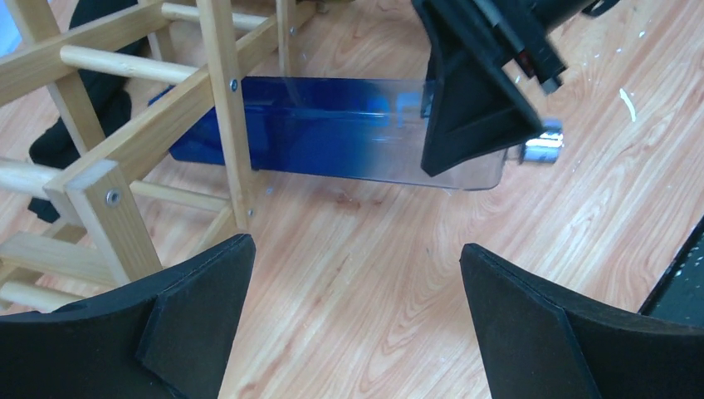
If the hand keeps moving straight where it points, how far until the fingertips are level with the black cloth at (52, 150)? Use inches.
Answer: About 7.4 inches.
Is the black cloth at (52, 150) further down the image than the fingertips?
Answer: No.
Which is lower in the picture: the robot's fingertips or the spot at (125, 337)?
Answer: In the picture, the spot at (125, 337) appears lower than the robot's fingertips.
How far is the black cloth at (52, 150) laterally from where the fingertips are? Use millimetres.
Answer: It comes to 316 millimetres left.
